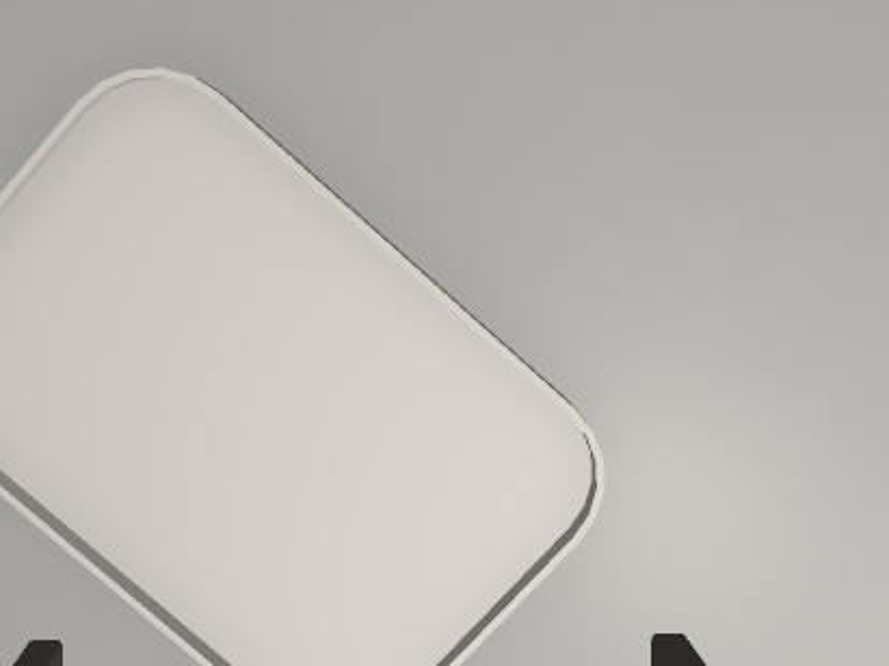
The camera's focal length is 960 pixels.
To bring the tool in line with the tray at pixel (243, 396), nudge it left.
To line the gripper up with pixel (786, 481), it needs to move 13.6 cm right.
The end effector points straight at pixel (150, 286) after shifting 6.4 cm left and 4.1 cm up.
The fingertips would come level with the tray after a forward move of 15.2 cm.
